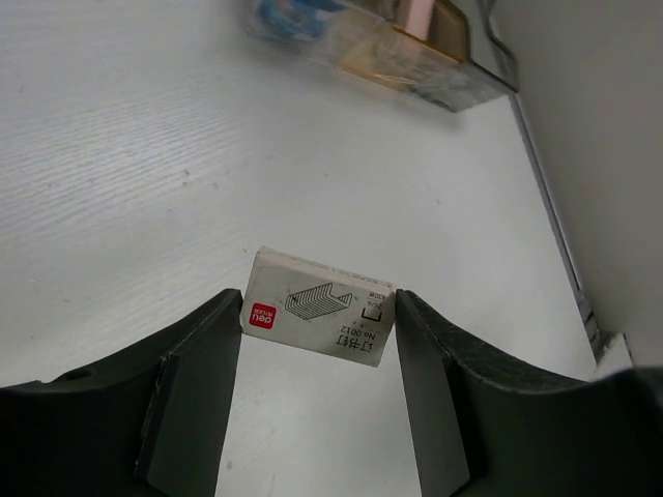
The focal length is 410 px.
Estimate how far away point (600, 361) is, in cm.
53.2
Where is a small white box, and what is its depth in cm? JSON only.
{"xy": [305, 304], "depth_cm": 14.1}
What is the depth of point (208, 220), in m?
0.247
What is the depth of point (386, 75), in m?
0.323
